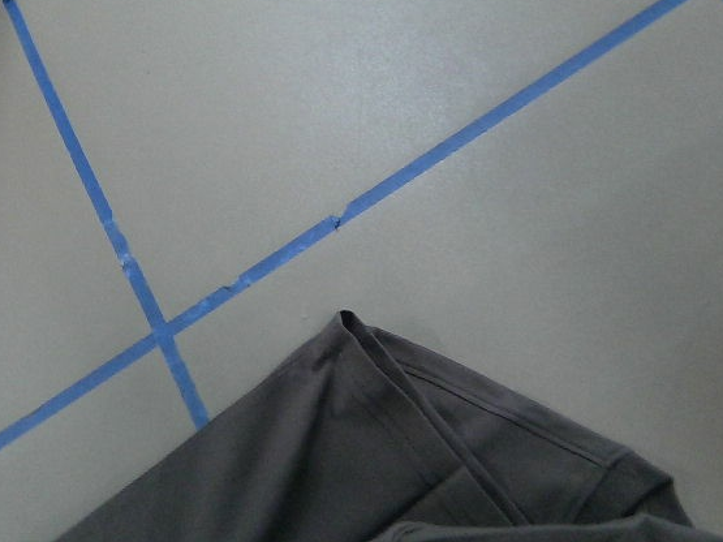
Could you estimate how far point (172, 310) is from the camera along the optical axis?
368 millimetres

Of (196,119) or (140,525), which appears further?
(196,119)

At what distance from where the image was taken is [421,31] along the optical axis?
0.397 m

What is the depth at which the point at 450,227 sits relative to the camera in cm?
34.8

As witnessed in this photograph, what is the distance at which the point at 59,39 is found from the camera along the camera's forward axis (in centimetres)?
46.6

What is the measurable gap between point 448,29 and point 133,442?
1.056 feet

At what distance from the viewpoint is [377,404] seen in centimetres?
32.4

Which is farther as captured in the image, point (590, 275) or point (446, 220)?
point (446, 220)

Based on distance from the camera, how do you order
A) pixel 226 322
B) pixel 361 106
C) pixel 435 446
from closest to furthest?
1. pixel 435 446
2. pixel 226 322
3. pixel 361 106

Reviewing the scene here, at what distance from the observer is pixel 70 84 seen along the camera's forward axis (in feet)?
1.470

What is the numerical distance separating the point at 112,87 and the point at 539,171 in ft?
1.012

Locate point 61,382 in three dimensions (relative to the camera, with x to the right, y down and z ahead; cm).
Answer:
(-18.6, 6.9, 36.8)

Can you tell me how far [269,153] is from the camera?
1.281 feet

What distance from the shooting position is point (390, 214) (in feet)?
1.177

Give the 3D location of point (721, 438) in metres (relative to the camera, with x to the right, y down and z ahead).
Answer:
(0.168, 0.078, 0.287)

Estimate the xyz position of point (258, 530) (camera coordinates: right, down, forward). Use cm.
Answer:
(-5.4, 13.6, 31.4)

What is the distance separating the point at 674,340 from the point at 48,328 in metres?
0.365

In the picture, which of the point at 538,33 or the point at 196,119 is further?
the point at 196,119

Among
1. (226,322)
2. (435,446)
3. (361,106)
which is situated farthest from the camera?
(361,106)

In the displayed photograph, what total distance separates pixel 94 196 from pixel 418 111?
227mm

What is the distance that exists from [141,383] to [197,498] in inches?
3.01

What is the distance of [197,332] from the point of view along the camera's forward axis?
14.15 inches

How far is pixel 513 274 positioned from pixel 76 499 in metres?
0.279
